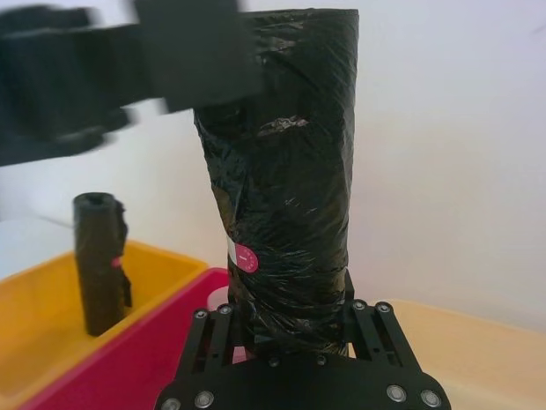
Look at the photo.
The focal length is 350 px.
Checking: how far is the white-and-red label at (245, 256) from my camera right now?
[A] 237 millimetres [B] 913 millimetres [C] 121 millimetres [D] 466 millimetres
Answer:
[C] 121 millimetres
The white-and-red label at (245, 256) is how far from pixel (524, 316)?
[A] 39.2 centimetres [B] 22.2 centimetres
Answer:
[A] 39.2 centimetres
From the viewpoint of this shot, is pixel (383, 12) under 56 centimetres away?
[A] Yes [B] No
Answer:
[A] Yes
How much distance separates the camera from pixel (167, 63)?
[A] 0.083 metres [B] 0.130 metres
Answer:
[A] 0.083 metres
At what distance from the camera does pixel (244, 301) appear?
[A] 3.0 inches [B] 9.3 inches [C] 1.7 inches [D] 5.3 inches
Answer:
[D] 5.3 inches
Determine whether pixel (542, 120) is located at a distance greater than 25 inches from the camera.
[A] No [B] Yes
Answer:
[A] No
